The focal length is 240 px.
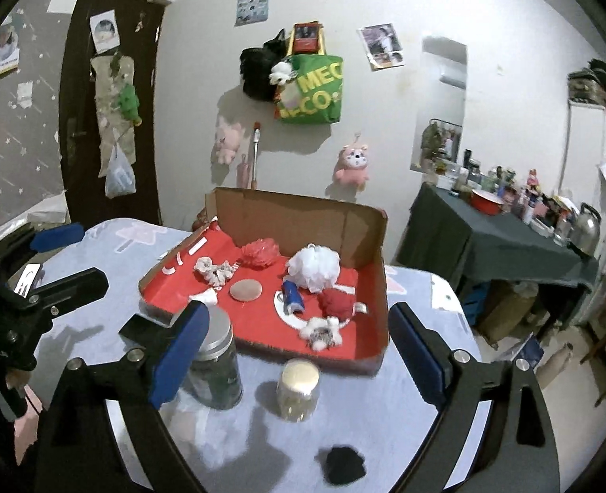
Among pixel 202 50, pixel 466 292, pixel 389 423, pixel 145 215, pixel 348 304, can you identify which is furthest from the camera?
pixel 145 215

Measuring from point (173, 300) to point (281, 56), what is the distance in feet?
4.020

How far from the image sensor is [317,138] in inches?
51.03

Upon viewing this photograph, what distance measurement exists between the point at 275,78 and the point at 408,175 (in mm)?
899

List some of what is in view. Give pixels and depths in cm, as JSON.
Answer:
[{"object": "coral pouf", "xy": [260, 253], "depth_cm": 46.0}, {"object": "white bath pouf", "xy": [314, 268], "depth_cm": 41.4}, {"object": "red floor", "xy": [259, 325], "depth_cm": 34.9}, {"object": "round tan sponge", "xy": [246, 290], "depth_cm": 40.4}, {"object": "red pouf", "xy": [337, 302], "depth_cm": 37.1}, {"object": "blue roll", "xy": [292, 298], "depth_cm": 38.0}]

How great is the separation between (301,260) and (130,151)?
1.519 metres

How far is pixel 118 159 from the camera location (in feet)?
3.469

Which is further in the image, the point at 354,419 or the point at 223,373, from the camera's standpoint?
the point at 354,419

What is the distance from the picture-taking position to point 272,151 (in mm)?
1376

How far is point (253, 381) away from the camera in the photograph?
27.0 cm

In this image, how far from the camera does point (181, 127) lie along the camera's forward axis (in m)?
1.387

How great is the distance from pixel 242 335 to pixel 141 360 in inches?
11.06

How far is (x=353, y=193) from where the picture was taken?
1407 millimetres

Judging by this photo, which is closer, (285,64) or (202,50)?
(285,64)

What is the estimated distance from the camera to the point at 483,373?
5.6cm

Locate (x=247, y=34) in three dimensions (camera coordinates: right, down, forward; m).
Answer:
(-0.327, -1.267, 1.029)

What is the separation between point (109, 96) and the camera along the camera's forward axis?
0.882 m

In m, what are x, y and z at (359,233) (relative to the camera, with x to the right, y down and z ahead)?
(0.111, -0.026, 0.471)
